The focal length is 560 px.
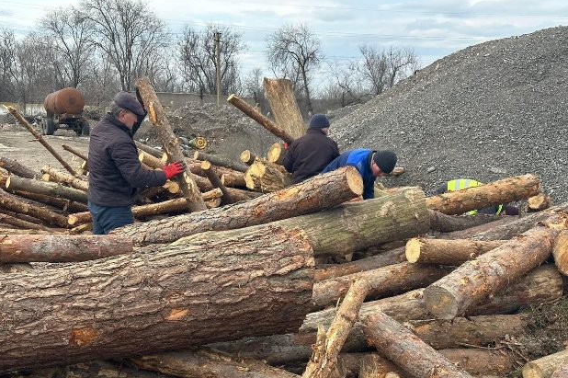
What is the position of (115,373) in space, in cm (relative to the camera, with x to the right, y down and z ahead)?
(-103, 113, 346)

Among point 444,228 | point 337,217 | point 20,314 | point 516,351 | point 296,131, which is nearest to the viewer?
point 20,314

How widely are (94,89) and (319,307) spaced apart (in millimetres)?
40859

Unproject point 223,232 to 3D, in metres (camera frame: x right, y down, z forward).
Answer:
(-0.48, 0.35, 4.51)

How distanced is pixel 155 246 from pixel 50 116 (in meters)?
22.1

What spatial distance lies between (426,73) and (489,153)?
8.82m

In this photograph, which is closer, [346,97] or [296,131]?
[296,131]

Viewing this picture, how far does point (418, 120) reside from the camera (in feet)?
45.2

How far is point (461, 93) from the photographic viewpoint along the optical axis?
14602mm

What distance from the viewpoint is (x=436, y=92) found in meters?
15.4

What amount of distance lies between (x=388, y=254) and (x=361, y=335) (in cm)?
129

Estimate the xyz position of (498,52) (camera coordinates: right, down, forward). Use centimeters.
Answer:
(631, -400, 1657)

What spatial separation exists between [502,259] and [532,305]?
549 mm

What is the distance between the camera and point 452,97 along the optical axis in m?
14.5

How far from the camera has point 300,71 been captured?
47966 mm

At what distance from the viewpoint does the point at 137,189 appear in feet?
18.2

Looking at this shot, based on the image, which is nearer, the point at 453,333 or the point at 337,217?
the point at 453,333

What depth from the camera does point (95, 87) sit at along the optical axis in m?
42.7

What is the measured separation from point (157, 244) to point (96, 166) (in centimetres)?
119

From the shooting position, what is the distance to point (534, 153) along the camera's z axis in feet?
36.3

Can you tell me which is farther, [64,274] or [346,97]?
[346,97]

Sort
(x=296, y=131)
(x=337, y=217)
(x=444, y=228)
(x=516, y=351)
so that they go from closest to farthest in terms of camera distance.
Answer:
(x=516, y=351) → (x=337, y=217) → (x=444, y=228) → (x=296, y=131)

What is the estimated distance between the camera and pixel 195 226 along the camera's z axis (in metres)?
4.66
